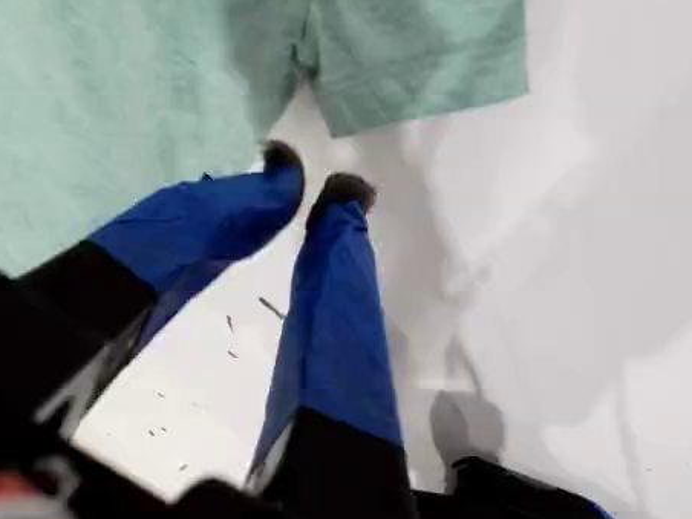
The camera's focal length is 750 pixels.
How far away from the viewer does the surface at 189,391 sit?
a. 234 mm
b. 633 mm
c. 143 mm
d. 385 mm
d
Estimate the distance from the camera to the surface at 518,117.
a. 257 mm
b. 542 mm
a
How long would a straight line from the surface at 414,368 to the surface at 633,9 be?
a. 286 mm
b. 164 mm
b
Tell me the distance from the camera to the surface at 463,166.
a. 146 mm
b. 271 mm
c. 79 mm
b
